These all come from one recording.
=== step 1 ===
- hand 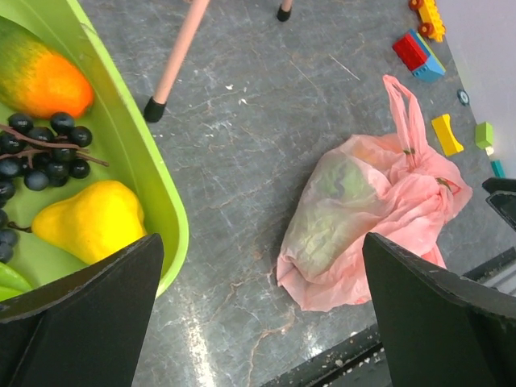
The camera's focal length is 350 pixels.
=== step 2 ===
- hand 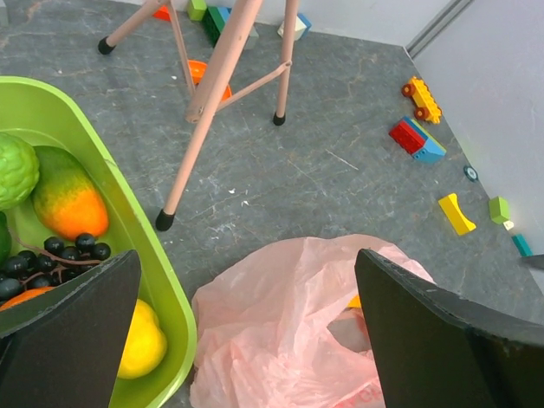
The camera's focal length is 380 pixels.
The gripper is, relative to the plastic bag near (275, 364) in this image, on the left.
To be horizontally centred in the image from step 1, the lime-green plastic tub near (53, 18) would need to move right.
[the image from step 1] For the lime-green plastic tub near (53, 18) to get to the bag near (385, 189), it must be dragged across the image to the right.
